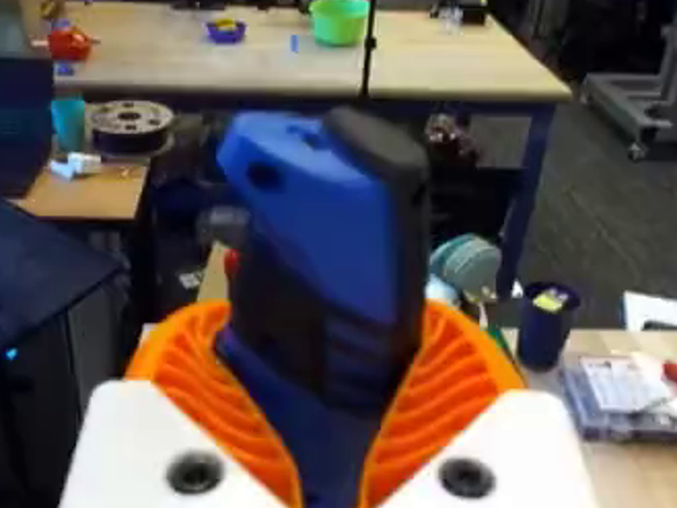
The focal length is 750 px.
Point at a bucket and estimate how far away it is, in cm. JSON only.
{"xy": [336, 9], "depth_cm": 255.2}
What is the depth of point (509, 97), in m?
2.279
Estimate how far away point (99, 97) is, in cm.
218.4
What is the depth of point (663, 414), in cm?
86.6
